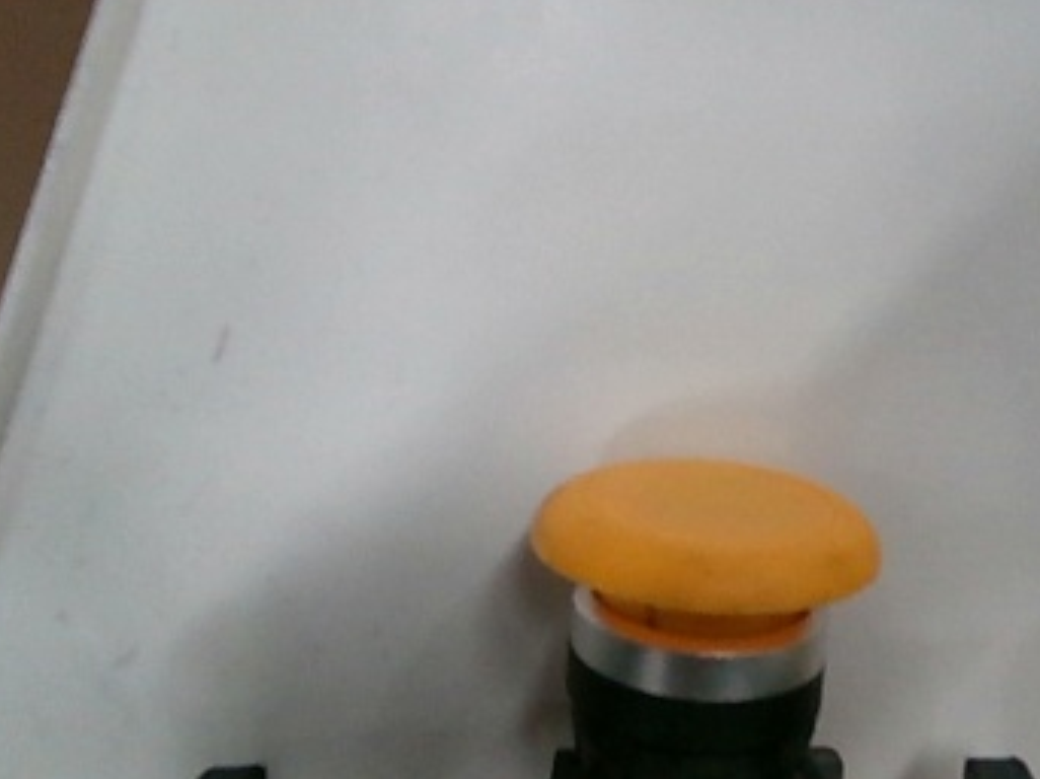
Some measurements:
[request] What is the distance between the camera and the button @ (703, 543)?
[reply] 0.12 metres
